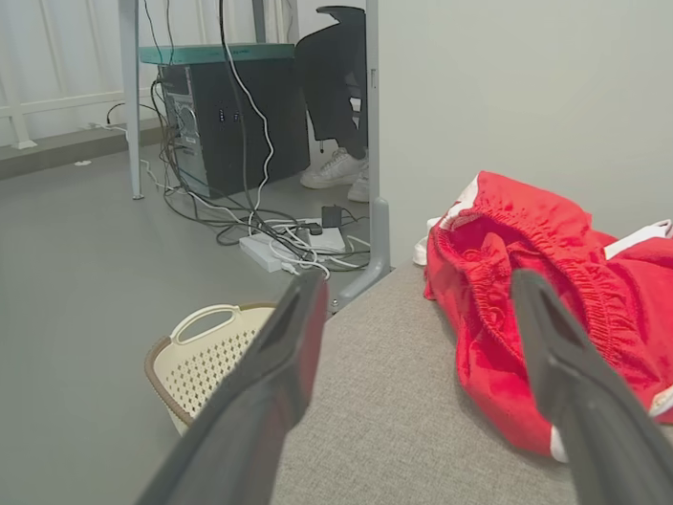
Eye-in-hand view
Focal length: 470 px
I want to know how far the cream perforated laundry basket located at (205,355) is from the camera.
Close to 0.804 m.

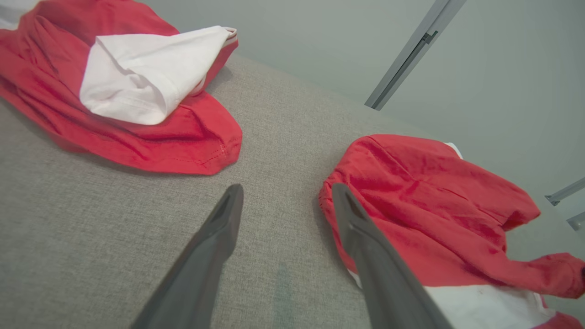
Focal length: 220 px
I want to know how far the garment located at (434,196) is from the camera.
Close to 0.217 m.

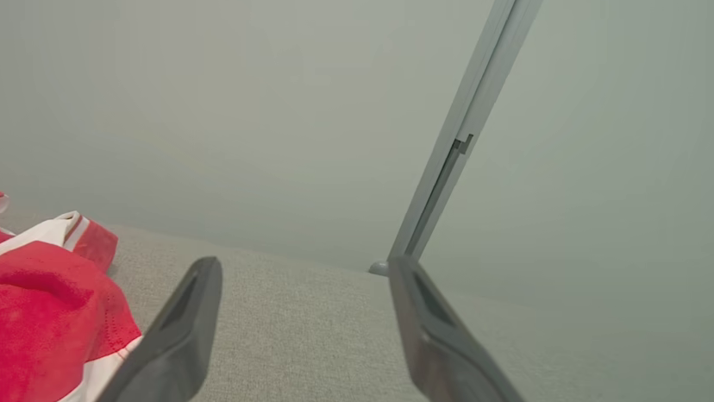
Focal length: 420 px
I want to know how far the spot at pixel (642,41) is from the camera.
Close to 0.709 m.

